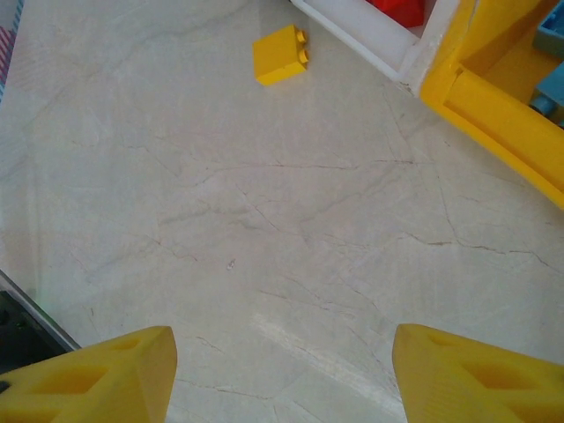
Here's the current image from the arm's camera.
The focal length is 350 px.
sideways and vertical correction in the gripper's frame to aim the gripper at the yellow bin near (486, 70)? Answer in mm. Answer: It's 117 mm to the right and 59 mm up.
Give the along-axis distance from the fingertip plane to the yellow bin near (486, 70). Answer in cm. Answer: Approximately 14.4 cm.
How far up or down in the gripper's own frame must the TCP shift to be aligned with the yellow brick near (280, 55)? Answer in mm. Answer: Move 64 mm up.
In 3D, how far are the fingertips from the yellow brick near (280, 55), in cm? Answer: Around 22.8 cm to the yellow brick near (280, 55).
